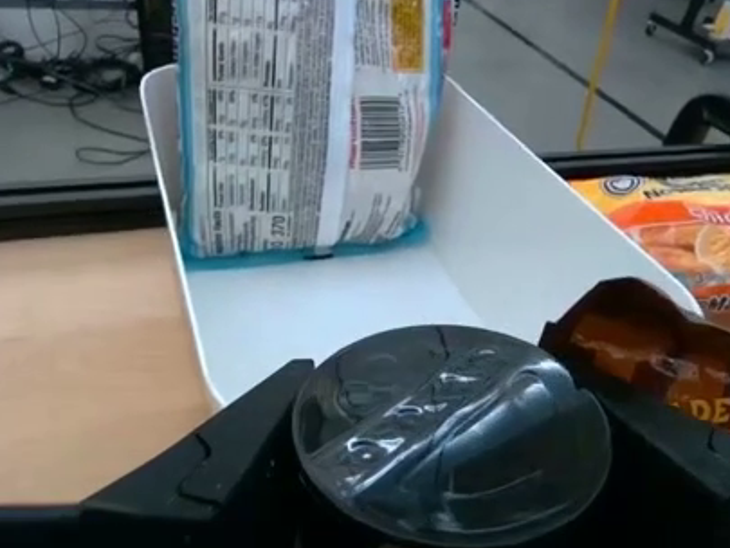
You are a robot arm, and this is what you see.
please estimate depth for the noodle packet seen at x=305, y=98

22.6 centimetres

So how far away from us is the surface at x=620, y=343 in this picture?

9.8 centimetres

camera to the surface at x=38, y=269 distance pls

25.2 centimetres

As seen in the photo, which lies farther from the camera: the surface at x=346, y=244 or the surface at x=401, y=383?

the surface at x=346, y=244

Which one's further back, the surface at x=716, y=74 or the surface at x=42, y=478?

the surface at x=716, y=74

